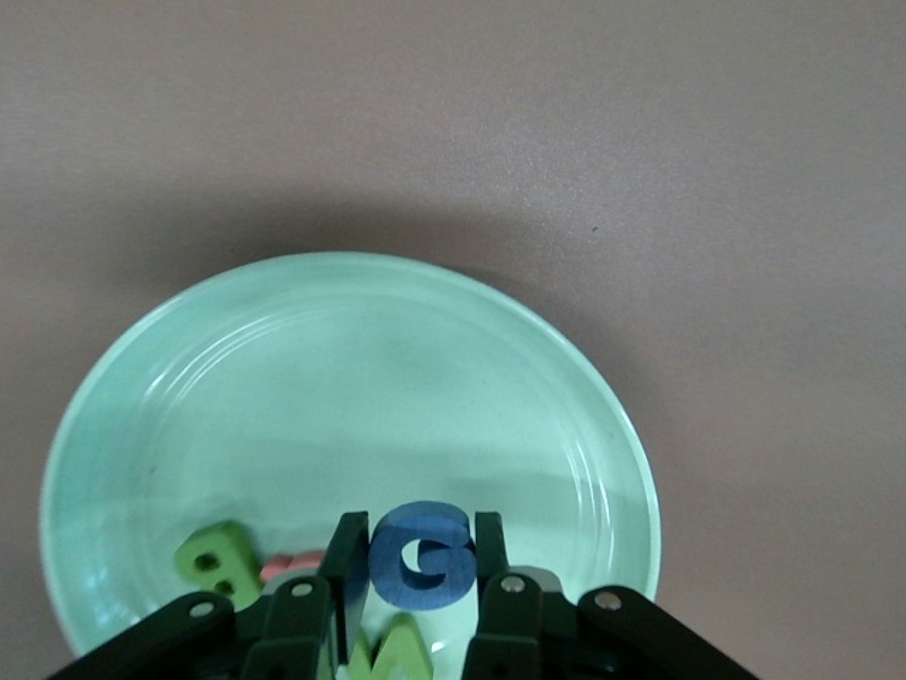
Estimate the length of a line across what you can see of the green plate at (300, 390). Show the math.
True span ≈ 17.7 cm
Edge pixels: (48, 468), (623, 410)
Span in the image = √((623 - 48)² + (468 - 410)²) = 578 px
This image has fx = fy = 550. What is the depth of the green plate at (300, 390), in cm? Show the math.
Distance = focal length × true span / span in the image = 550 × 17.7 / 578 = 16.8 cm
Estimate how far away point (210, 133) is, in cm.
17.2
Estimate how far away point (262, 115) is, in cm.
17.1
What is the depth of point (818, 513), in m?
0.198
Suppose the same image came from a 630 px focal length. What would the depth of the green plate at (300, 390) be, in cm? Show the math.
Distance = focal length × true span / span in the image = 630 × 17.7 / 578 = 19.3 cm
